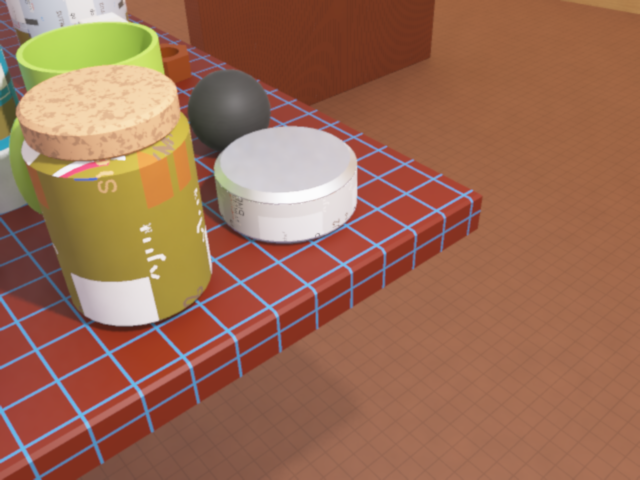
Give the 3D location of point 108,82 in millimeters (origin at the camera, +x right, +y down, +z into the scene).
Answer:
(-95, -71, 297)

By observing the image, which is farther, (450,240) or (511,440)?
(511,440)

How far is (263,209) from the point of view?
1.189 ft

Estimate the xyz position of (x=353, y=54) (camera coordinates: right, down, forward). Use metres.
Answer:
(0.104, -0.575, 2.035)

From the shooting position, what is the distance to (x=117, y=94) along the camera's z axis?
0.939 feet

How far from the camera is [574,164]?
5.618 ft

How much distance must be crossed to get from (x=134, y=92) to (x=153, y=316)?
0.353 ft

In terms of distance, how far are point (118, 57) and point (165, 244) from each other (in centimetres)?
16.2

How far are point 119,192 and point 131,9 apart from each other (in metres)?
2.772

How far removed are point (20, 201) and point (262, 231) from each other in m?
0.164

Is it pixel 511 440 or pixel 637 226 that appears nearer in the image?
pixel 511 440

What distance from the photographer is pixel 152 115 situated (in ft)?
0.895

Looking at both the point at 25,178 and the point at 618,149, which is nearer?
the point at 25,178

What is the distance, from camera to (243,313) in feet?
1.100

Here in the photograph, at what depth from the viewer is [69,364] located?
310 mm

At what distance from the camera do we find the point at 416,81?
2.141 metres

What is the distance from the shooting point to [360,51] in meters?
2.049

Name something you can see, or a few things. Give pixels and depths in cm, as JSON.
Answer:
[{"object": "ball", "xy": [227, 108], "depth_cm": 42.5}, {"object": "can", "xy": [286, 184], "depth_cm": 36.6}]
